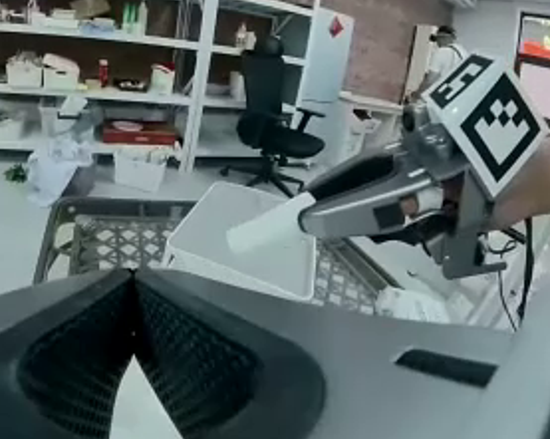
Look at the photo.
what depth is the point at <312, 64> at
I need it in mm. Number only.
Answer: 2561
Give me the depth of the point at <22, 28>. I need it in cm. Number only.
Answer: 110.7
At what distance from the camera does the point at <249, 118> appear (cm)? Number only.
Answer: 207.6
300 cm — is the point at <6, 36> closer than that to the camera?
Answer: Yes
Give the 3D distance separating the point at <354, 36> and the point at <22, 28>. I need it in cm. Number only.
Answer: 367.3
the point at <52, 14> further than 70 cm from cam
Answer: Yes
